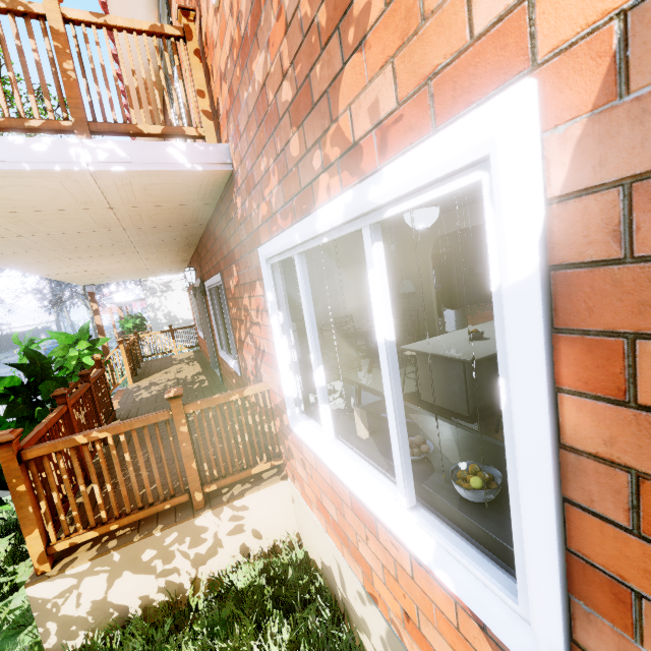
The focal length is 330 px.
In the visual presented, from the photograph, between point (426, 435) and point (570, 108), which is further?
point (426, 435)

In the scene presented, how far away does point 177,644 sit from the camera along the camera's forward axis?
98.0 inches

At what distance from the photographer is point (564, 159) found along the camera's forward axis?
59cm

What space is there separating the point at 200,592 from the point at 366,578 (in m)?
1.77

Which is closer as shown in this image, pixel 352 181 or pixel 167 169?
pixel 352 181

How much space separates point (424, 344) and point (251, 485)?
2.58 metres

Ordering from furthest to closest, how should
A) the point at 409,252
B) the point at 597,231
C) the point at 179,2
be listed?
1. the point at 409,252
2. the point at 179,2
3. the point at 597,231

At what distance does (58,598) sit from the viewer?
241 centimetres

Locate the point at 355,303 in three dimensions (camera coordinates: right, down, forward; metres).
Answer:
(0.73, -0.53, 7.87)

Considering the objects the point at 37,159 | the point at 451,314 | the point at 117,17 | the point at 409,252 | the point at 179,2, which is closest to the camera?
the point at 37,159

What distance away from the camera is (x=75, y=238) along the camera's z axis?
4.13 meters

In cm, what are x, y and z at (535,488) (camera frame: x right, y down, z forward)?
(48, 37, 75)

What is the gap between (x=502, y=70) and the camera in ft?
2.14

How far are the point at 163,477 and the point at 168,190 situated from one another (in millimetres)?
2909

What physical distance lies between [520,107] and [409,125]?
13.7 inches

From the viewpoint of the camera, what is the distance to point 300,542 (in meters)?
3.06

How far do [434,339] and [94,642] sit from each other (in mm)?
4354

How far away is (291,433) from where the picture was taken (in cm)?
270

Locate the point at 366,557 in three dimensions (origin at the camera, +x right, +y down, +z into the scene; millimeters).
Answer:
(226, 1276, 1787)

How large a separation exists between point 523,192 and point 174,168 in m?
2.59

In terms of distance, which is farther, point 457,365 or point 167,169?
point 457,365

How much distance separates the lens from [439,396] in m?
3.84

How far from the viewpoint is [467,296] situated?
12266 mm
